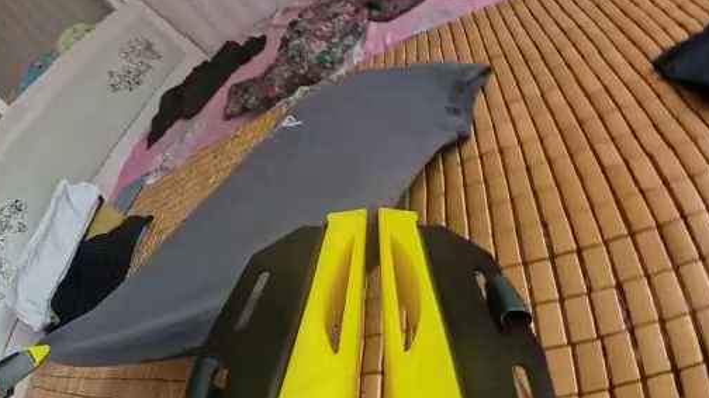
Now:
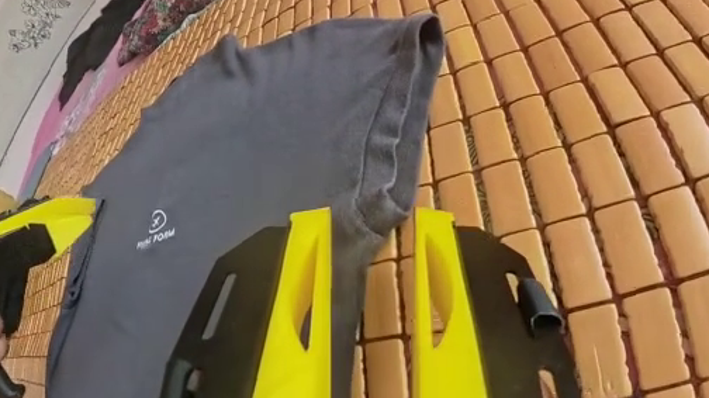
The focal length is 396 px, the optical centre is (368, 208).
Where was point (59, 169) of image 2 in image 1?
[160, 196]
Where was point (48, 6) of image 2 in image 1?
[142, 56]
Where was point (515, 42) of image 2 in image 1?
[551, 139]
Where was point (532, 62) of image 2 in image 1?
[564, 140]
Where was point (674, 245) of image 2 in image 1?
[633, 222]
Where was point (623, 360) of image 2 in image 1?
[610, 273]
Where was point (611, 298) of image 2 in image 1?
[602, 247]
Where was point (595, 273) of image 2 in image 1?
[594, 236]
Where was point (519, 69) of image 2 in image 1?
[557, 144]
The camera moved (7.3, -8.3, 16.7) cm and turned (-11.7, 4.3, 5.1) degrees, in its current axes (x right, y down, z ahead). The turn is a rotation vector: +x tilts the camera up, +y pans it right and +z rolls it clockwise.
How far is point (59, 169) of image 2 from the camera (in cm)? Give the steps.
In image 1: (160, 196)
Lens distortion: too large to triangulate
Depth by eye: about 76.6 cm
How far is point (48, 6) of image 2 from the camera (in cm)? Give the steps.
In image 1: (142, 56)
Lens distortion: too large to triangulate
Depth by eye: about 118.5 cm
